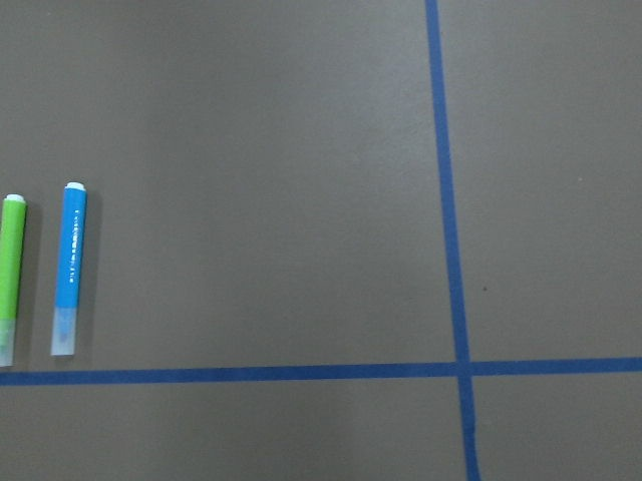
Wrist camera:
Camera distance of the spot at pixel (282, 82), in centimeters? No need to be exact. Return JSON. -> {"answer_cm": 32}
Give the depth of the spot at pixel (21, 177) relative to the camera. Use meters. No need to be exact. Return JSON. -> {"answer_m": 0.31}
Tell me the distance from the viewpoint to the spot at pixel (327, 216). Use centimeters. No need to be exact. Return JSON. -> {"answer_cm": 31}
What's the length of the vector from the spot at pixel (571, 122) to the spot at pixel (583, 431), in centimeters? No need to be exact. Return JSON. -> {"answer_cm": 20}
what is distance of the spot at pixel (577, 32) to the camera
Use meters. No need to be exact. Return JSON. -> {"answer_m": 0.32}
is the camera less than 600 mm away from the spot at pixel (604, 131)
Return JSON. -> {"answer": true}
